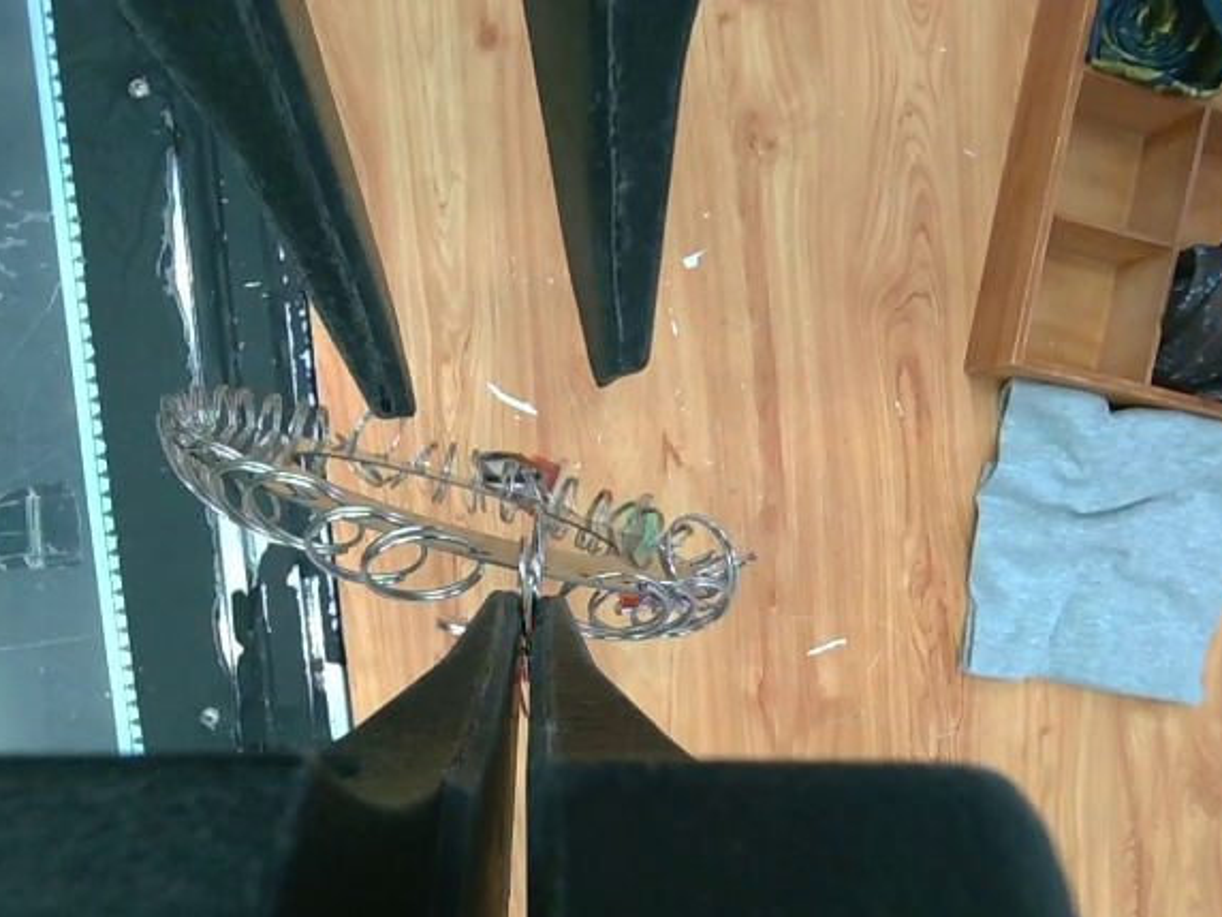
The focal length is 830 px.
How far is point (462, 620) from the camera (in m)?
0.49
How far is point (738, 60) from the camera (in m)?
0.49
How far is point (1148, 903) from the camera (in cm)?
56.2
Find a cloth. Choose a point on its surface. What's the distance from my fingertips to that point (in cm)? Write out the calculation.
Where the fingertips would meet: at (527, 617), depth ≈ 14.9 cm
Cloth: at (1114, 533), depth ≈ 50.8 cm
Ahead = object depth - fingertip depth = 50.8 - 14.9 = 35.9 cm
Right of the fingertips ≈ 34.6 cm
Down from the fingertips ≈ -0.4 cm
Total distance = sqrt(ahead^2 + right^2 + down^2) = sqrt(35.9^2 + 34.6^2 + (-0.4)^2) = 49.9 cm
